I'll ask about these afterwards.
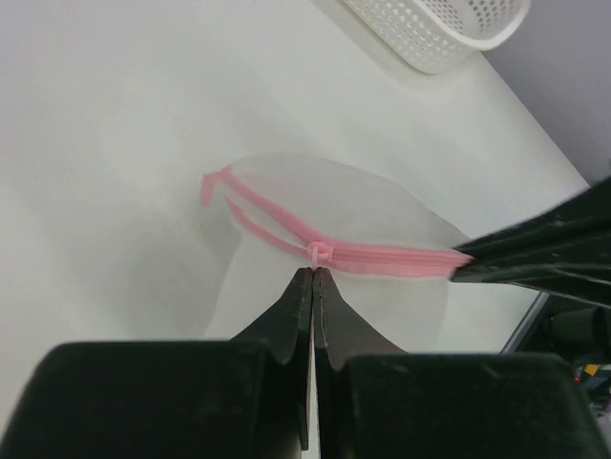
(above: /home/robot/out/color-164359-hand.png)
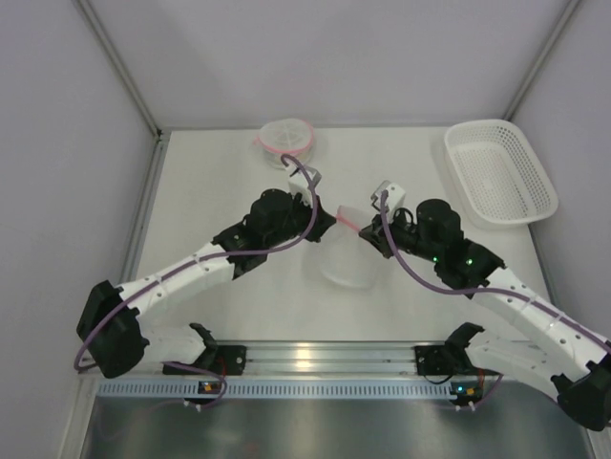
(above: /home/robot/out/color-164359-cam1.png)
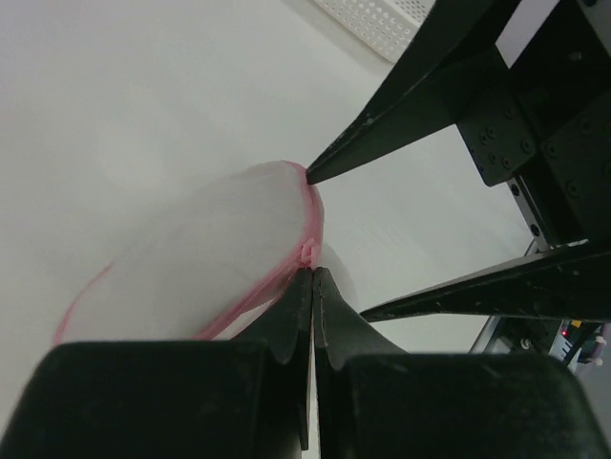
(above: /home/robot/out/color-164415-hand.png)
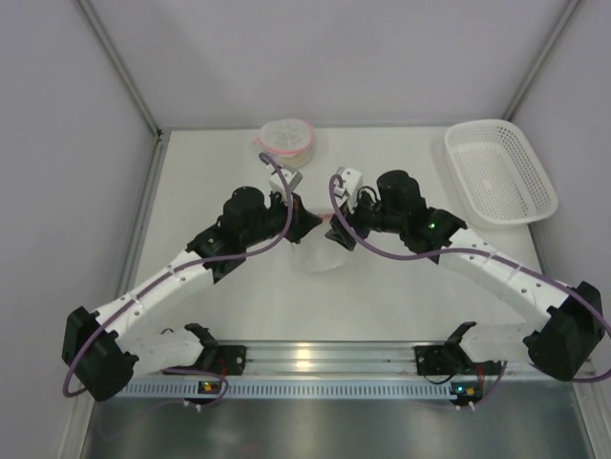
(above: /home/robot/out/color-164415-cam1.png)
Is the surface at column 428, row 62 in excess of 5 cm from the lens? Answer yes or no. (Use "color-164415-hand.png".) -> yes
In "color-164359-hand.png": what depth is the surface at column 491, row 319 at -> Maybe 43.1 cm.
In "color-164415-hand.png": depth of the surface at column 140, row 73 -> It's roughly 40.8 cm from the lens.
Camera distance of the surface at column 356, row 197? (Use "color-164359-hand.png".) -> Looks like 40.8 cm.
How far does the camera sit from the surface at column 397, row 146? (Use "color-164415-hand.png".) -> Looks like 18.0 cm.
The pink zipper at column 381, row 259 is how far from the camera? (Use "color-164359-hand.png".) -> Roughly 16.8 cm.
